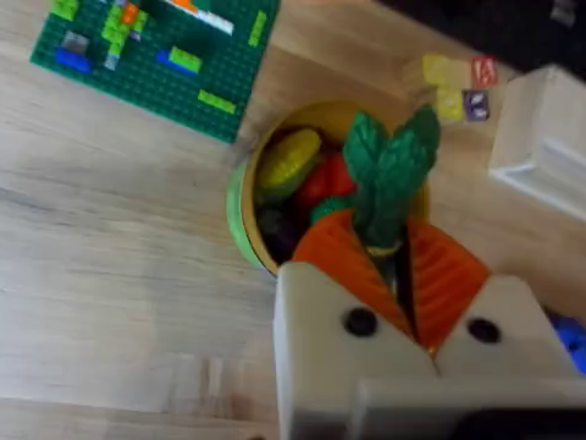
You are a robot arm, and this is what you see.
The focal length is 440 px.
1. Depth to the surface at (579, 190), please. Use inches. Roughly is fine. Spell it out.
Nineteen inches
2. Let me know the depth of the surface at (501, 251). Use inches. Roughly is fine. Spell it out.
Twenty inches
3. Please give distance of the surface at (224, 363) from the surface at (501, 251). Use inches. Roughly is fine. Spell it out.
Thirteen inches
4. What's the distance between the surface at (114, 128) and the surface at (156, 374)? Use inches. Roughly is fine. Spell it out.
Eight inches
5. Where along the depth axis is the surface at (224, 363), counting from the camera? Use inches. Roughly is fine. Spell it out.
Fourteen inches
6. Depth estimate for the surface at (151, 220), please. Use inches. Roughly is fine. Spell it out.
Fourteen inches
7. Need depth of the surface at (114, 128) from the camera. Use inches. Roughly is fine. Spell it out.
Fourteen inches
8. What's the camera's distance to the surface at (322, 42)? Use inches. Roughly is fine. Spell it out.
Eighteen inches
